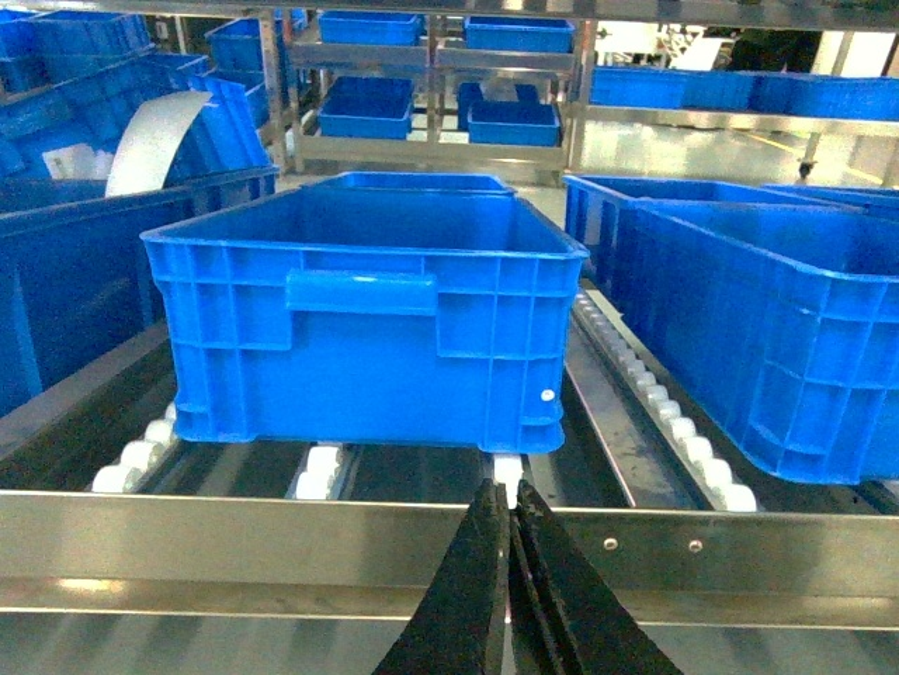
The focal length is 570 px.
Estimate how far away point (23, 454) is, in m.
0.415
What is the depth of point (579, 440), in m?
0.488
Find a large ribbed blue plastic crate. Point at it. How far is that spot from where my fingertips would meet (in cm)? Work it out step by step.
Where the fingertips would meet: pixel (510, 480), depth ≈ 10.0 cm
Large ribbed blue plastic crate: pixel (344, 315), depth ≈ 41.1 cm
Forward = object depth − fingertip depth = 41.1 − 10.0 = 31.1 cm
Right of the fingertips ≈ -9.3 cm
Down from the fingertips ≈ -4.9 cm
Distance = √(forward² + right² + down²) = √(31.1² + (-9.3)² + (-4.9)²) = 32.8 cm
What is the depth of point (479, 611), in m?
0.068
